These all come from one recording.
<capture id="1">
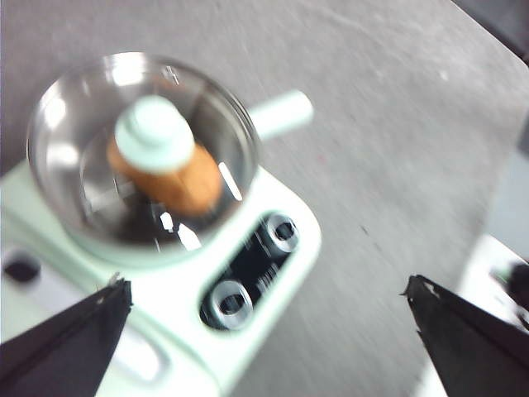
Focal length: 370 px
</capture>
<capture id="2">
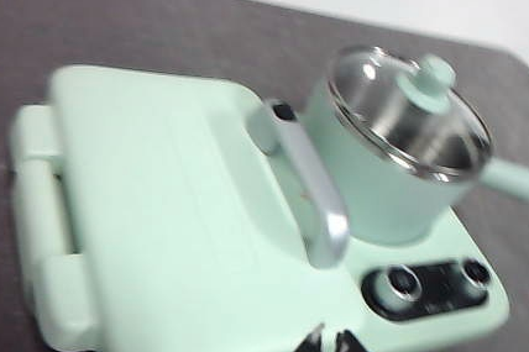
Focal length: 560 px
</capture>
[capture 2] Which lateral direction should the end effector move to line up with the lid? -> Right
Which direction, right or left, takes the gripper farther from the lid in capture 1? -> Right
